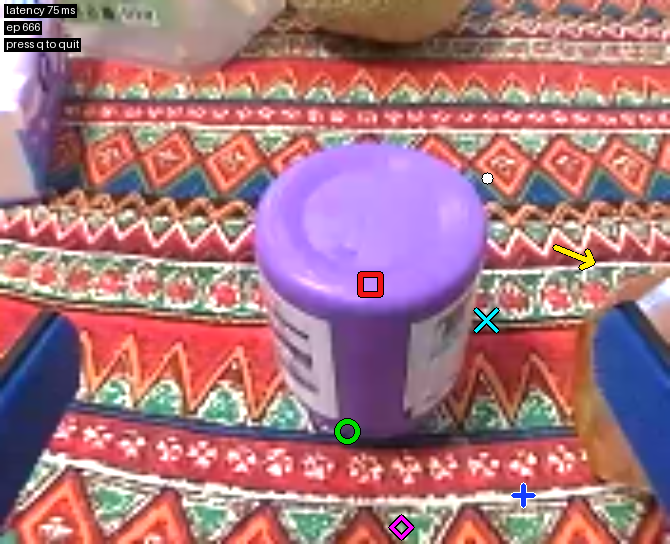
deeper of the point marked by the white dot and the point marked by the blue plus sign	The point marked by the white dot
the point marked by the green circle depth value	20 cm
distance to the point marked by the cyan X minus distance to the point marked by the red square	11 cm
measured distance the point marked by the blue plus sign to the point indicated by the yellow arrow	12 cm
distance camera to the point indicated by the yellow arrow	28 cm
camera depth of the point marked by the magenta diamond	21 cm
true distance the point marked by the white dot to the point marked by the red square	19 cm
